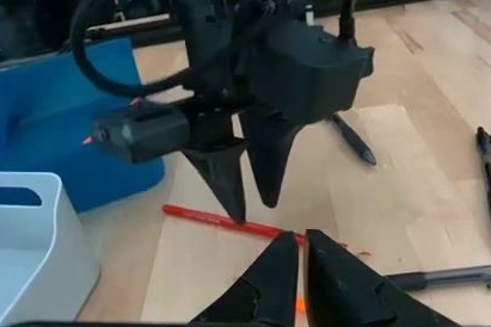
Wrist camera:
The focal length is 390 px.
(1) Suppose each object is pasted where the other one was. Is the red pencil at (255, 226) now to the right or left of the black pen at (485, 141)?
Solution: right
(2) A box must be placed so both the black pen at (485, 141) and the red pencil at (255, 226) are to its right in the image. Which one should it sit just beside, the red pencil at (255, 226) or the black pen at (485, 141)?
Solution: the red pencil
